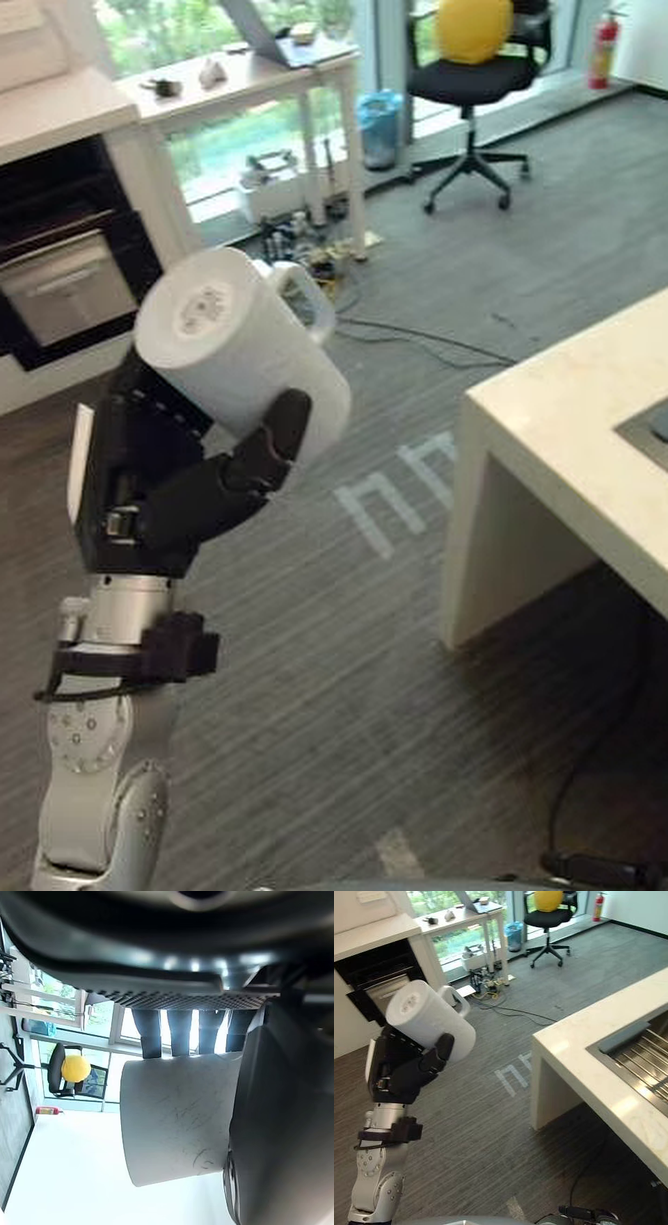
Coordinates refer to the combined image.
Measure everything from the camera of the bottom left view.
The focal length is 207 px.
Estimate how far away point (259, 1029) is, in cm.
5.6
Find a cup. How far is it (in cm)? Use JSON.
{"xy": [176, 1120], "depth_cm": 9.9}
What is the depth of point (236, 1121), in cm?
7.3
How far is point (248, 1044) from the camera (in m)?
0.062
